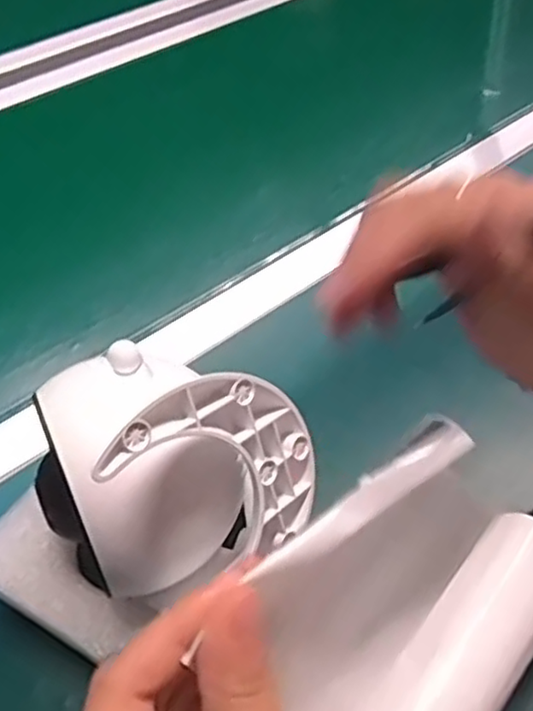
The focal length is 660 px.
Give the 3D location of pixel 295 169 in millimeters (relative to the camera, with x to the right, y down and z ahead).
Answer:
(54, -329, 1165)

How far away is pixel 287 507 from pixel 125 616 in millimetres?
97

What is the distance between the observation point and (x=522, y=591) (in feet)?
0.682

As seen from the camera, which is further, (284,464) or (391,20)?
(391,20)

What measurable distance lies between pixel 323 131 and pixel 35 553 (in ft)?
3.154

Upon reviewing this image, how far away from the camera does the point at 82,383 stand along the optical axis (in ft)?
1.045

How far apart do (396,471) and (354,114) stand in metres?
1.074

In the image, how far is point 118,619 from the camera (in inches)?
13.20

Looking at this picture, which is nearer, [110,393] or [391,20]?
[110,393]

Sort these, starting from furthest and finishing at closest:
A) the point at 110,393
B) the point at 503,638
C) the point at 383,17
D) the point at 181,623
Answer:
the point at 383,17 > the point at 110,393 > the point at 503,638 > the point at 181,623

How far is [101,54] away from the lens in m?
0.796

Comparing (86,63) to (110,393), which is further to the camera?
(86,63)

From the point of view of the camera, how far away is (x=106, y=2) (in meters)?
2.082

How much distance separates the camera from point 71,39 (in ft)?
2.713

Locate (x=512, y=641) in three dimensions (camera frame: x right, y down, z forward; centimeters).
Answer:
(7.7, 9.0, 20.3)

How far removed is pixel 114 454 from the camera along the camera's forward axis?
25.5 centimetres

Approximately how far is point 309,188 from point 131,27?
1.469 feet

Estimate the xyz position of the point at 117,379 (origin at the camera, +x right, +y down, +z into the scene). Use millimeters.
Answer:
(-70, 11, 325)

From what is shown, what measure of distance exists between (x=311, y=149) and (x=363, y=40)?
19.7 centimetres

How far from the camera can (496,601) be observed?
0.208 metres

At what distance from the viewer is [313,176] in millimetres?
1198

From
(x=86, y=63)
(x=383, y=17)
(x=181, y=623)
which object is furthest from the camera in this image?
(x=383, y=17)

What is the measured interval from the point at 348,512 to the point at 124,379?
0.165m
